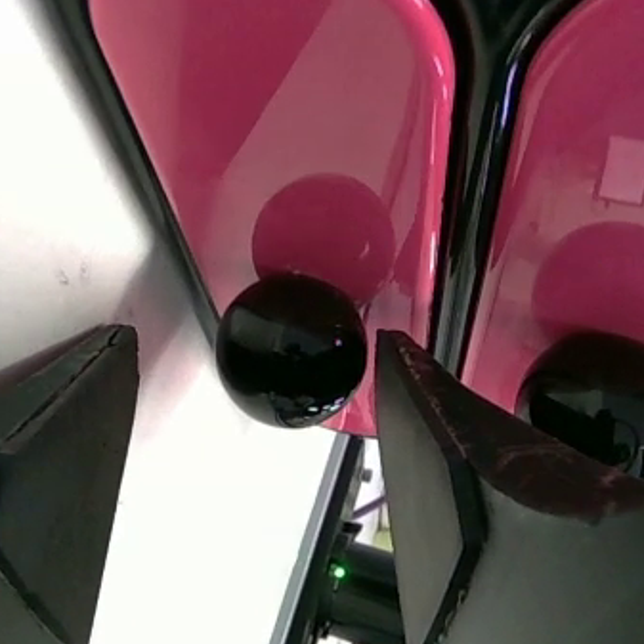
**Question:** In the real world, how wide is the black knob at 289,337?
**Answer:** Roughly 2.8 centimeters.

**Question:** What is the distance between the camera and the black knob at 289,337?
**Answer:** Roughly 13.3 centimeters.

